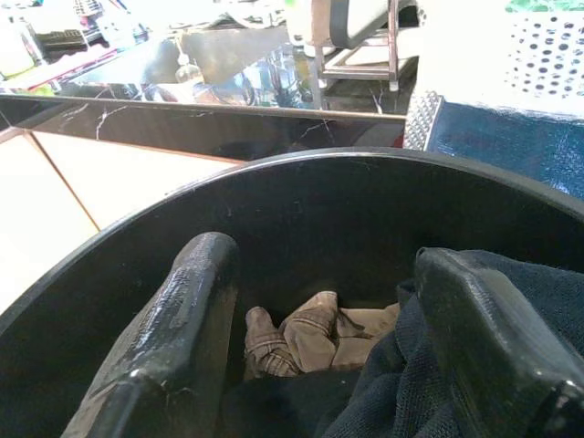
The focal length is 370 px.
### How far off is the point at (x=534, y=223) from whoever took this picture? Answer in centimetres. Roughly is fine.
It's about 17 centimetres away.

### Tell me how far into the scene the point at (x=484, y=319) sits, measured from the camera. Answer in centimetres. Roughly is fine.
The point at (x=484, y=319) sits about 7 centimetres away.

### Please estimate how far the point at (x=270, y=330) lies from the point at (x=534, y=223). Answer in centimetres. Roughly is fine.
19 centimetres

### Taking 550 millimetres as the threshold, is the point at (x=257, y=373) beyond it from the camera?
No.

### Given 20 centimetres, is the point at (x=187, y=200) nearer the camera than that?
No.

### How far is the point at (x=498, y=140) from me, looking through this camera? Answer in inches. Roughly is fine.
Roughly 11 inches from the viewpoint.

